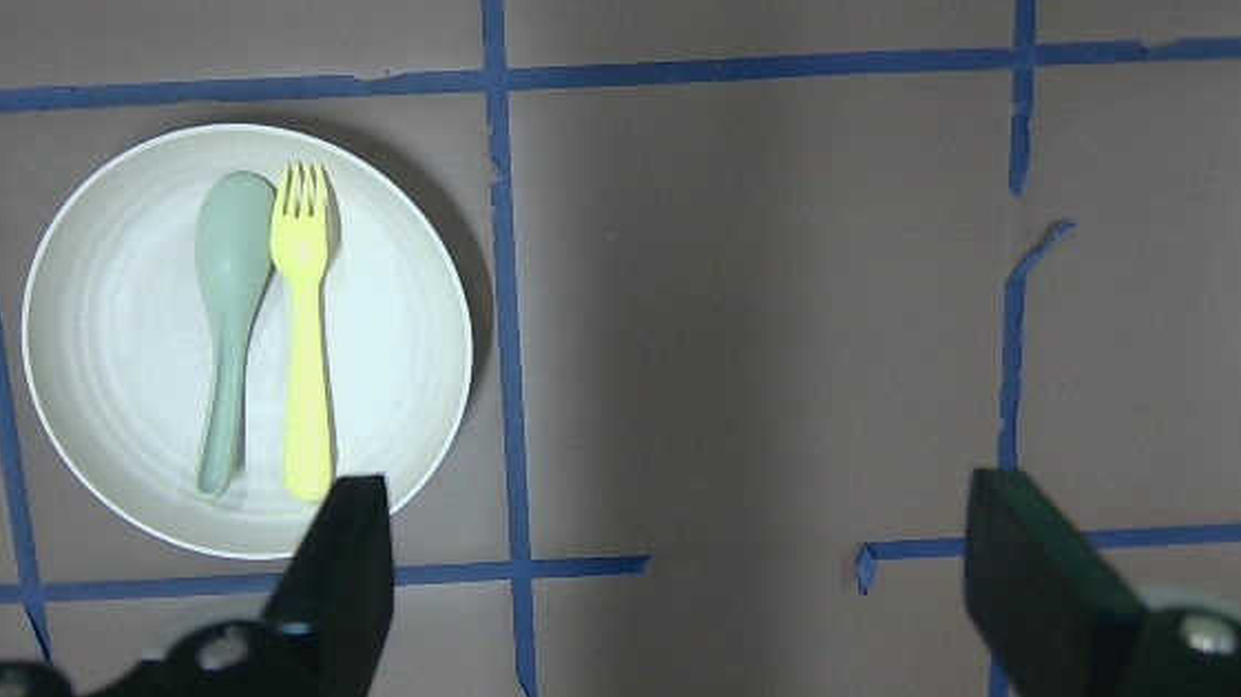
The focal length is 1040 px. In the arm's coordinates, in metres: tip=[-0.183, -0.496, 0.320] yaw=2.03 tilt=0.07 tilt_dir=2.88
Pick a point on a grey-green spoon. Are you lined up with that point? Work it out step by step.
Grey-green spoon: at (226, 328)
Where the gripper would land: (612, 229)
Offset right in the picture ≈ -0.180 m
Offset up in the picture ≈ -0.041 m
Picture right, in the arm's axes = (cos(yaw), sin(yaw)) = (cos(2.03), sin(2.03)) = (-0.443, 0.896)
Picture up, in the arm's axes = (-sin(yaw), cos(yaw)) = (-0.896, -0.443)
Move = offset right · picture right + offset up · picture up = -0.180 · (-0.443, 0.896) + (-0.041) · (-0.896, -0.443) = (0.116, -0.143) m
New position = tip + move = (-0.183, -0.496) + (0.116, -0.143) = (-0.067, -0.639) m
Length of the move = √(0.116² + (-0.143)²) = 0.184 m
Lined up (within 0.02 m)? 0.184 ≥ 0.02, so no
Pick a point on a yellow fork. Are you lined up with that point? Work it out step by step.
Yellow fork: at (308, 370)
Where the gripper would land: (612, 229)
Offset right in the picture ≈ -0.143 m
Offset up in the picture ≈ -0.062 m
Picture right, in the arm's axes = (cos(yaw), sin(yaw)) = (cos(2.03), sin(2.03)) = (-0.443, 0.896)
Picture up, in the arm's axes = (-sin(yaw), cos(yaw)) = (-0.896, -0.443)
Move = offset right · picture right + offset up · picture up = -0.143 · (-0.443, 0.896) + (-0.062) · (-0.896, -0.443) = (0.119, -0.101) m
New position = tip + move = (-0.183, -0.496) + (0.119, -0.101) = (-0.064, -0.597) m
Length of the move = √(0.119² + (-0.101)²) = 0.156 m
Lined up (within 0.02 m)? 0.156 ≥ 0.02, so no
